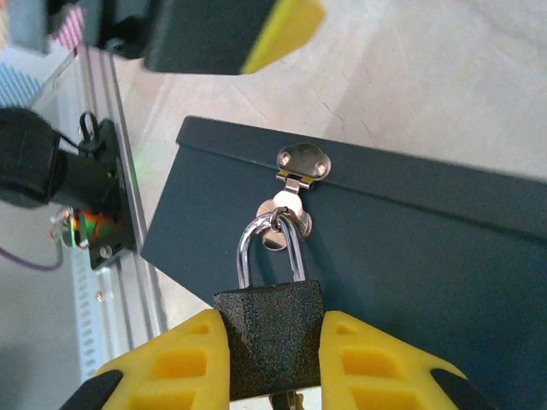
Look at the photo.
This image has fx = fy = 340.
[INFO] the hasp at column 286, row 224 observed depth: 11 centimetres.
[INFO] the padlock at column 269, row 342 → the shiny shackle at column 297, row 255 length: 3 centimetres.
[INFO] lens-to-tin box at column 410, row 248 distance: 10 centimetres.
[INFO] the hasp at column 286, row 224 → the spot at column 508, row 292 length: 7 centimetres.
